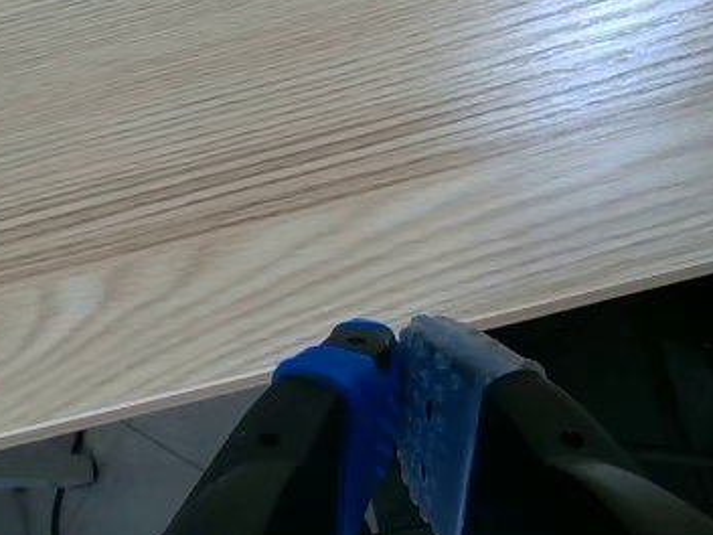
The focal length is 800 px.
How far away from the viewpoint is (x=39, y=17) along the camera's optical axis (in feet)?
0.692

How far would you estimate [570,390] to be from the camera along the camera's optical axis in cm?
40.4

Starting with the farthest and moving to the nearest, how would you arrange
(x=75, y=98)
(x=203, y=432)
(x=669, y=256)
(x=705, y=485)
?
1. (x=203, y=432)
2. (x=705, y=485)
3. (x=75, y=98)
4. (x=669, y=256)

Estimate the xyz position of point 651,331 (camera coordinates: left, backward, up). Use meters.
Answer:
(-0.148, -0.403, -0.032)

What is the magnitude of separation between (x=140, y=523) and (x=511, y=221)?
864 mm

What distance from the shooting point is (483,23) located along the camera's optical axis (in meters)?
0.201

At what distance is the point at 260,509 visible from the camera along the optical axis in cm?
7.7

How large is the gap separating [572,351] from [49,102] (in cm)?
29.1

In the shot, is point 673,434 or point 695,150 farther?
point 673,434

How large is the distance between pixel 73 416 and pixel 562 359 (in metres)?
0.283

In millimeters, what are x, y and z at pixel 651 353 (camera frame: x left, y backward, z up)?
(-148, -401, -44)

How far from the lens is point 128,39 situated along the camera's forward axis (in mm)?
207

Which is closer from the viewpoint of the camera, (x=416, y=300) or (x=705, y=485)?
(x=416, y=300)

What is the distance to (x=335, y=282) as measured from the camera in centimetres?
18.7

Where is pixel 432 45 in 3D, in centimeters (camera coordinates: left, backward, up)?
(-1.9, -20.1, 5.4)

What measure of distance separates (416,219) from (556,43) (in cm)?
5.6

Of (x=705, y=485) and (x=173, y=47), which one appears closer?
(x=173, y=47)

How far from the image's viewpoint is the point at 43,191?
0.198 meters

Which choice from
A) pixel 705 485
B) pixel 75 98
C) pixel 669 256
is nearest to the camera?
pixel 669 256

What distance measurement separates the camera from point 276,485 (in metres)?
0.080

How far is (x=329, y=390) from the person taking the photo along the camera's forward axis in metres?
0.100

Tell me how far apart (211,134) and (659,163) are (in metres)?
0.107

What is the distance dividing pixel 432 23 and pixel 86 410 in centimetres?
12.6
